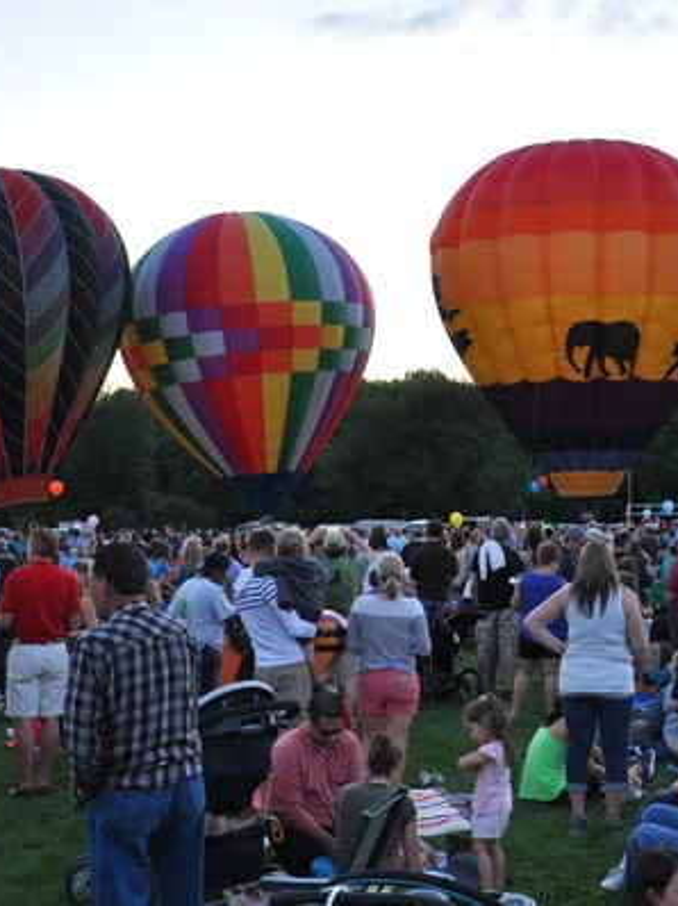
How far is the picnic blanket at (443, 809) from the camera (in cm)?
729.7
